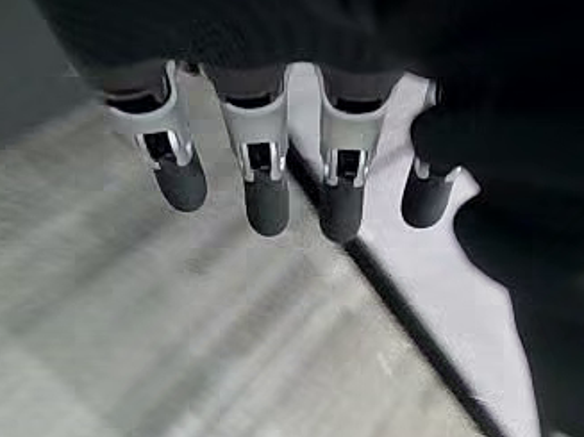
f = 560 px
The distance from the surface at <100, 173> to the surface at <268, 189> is 0.643 meters.
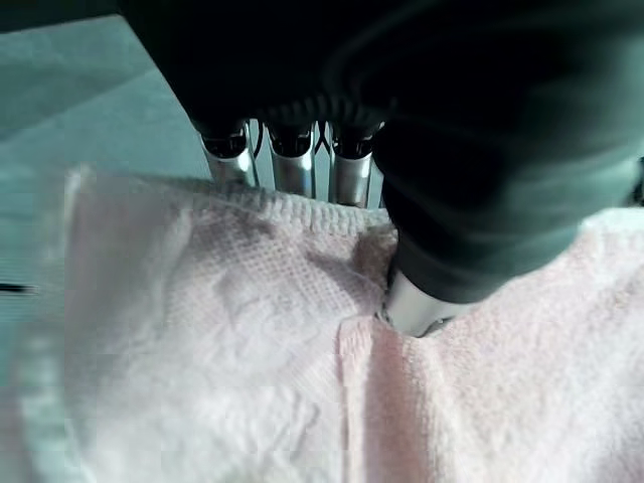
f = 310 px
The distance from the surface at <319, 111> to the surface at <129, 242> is 0.129 meters.
